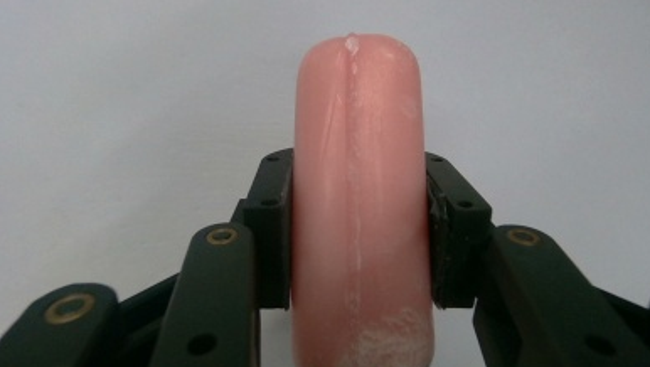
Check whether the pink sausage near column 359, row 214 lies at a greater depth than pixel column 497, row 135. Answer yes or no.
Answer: No.
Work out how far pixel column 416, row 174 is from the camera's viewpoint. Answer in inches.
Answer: About 3.3 inches from the camera.
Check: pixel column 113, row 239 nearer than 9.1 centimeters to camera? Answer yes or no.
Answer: No.
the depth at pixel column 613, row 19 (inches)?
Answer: 7.3 inches from the camera.
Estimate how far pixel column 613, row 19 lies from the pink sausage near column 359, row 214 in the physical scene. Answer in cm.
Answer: Straight line: 19.7 centimeters.
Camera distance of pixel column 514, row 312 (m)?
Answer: Around 0.062 meters.
